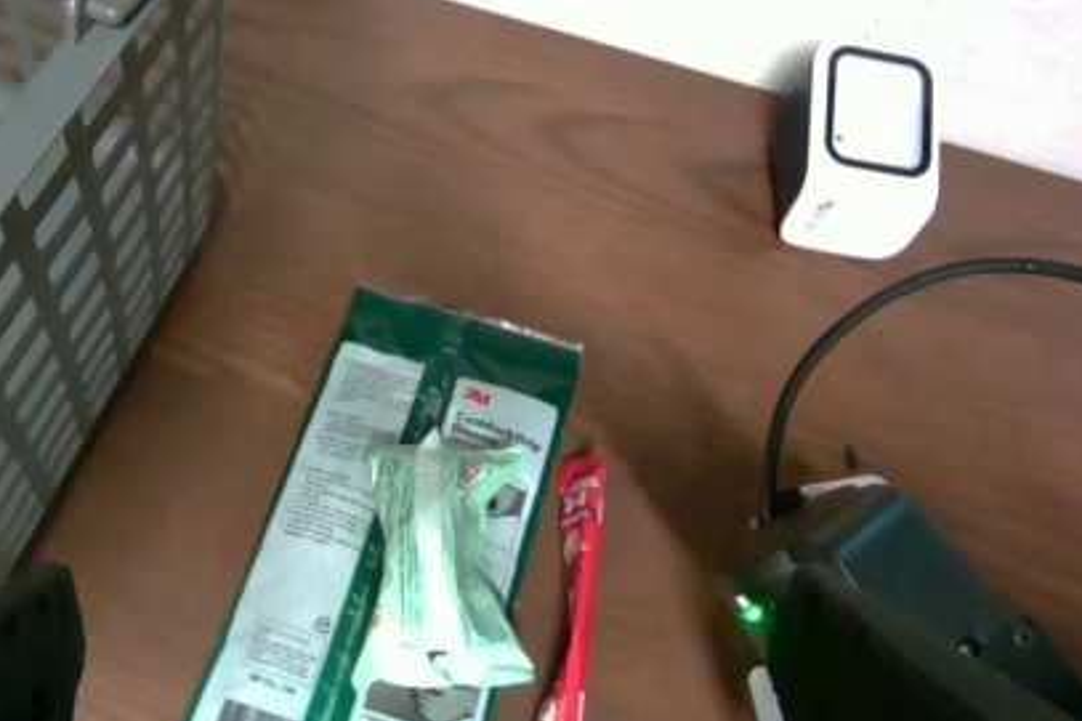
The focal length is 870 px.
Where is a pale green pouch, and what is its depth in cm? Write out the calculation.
Pixel: (442, 637)
Endpoints: (443, 445), (443, 687)
Size in pixels = 687 − 445 = 242 px
Physical size ≈ 11.2 cm
Depth = focal length × physical size ÷ size in pixels = 870 × 11.2 ÷ 242 = 40.3 cm
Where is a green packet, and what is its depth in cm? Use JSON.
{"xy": [458, 373], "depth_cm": 49.5}
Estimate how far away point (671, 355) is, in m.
0.536
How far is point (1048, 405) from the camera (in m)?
0.552
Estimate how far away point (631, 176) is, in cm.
60.5
